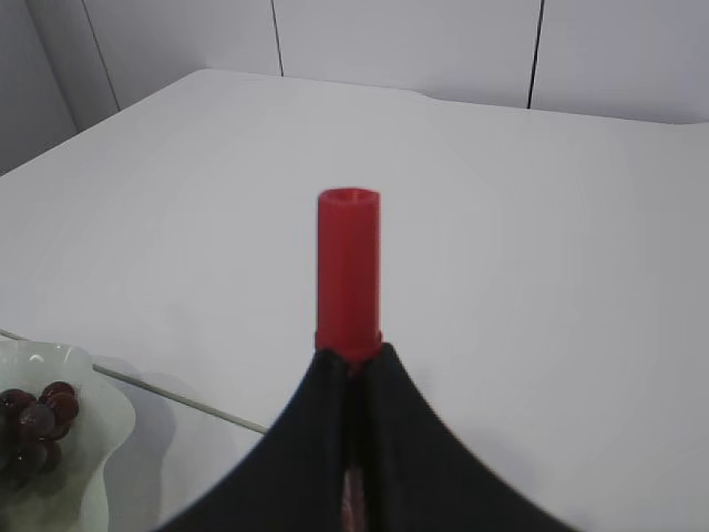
Pixel 235,275 — depth? Answer in a sentence. Its depth is about 496 mm.
Does pixel 260,22 lie farther from the camera than pixel 504,212? Write 1 for yes and 0 for no. 1
Range to pixel 684,390? Tell me briefly. Somewhere near 362 mm.
Is it pixel 157,456 or pixel 456,57 that's closer to the camera? Answer in a sentence. It's pixel 157,456.
Where along the depth axis is pixel 501,288, counting from the camera? Tell me briefly. About 457 mm.
Determine the distance from pixel 684,390 to pixel 456,57. Answer in a sentence. It comes to 547 mm.
